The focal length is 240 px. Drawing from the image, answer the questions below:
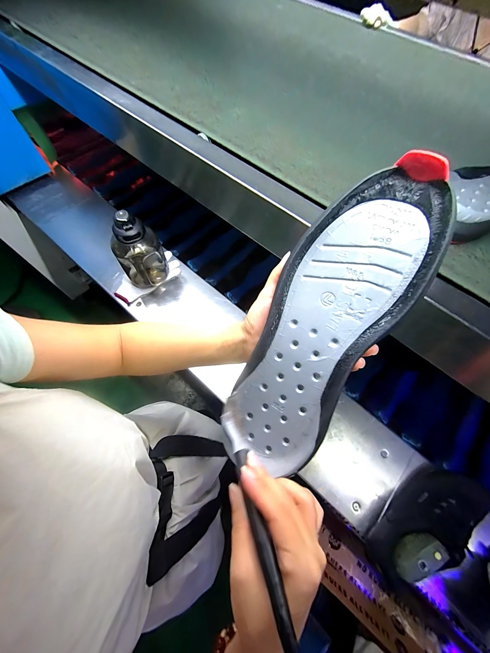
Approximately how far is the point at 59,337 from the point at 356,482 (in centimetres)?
63.4

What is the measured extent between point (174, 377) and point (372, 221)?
3.718 ft

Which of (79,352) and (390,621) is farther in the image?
(390,621)

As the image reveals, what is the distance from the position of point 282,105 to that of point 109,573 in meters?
0.640

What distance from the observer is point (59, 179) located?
75.6cm

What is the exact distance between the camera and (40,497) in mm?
146

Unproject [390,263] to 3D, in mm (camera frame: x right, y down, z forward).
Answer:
(126, -55, 210)

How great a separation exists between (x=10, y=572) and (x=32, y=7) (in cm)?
79.9

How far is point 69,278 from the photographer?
1.031 m

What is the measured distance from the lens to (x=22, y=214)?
0.715m

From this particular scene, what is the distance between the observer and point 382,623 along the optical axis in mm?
532

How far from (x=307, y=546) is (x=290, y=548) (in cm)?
1.5

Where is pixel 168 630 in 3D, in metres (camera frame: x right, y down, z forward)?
(-0.107, 0.427, 0.344)

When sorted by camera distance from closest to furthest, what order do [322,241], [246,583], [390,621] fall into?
[246,583] → [322,241] → [390,621]

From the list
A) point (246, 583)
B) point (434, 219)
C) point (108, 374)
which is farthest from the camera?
point (108, 374)

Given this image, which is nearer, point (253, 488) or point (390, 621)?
point (253, 488)

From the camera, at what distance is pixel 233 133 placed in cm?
39.0

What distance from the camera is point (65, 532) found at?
14.9 cm

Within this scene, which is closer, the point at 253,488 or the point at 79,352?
the point at 253,488

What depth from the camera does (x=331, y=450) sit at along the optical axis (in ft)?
1.949

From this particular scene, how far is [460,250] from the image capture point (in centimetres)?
32.3

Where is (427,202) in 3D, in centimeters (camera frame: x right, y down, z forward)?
(14.3, -9.8, 19.2)

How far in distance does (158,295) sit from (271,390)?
556mm
